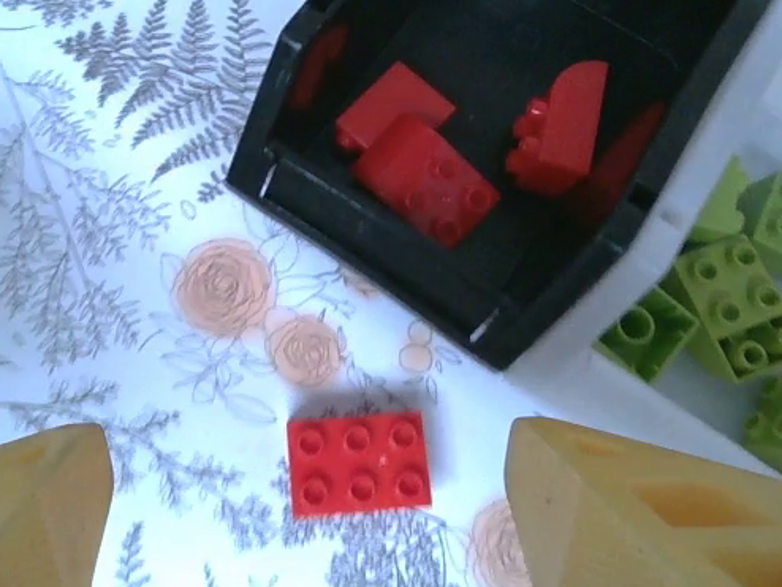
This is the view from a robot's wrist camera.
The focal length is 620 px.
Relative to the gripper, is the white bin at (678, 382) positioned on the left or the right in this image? Right.
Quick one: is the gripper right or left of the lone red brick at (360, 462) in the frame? Left.
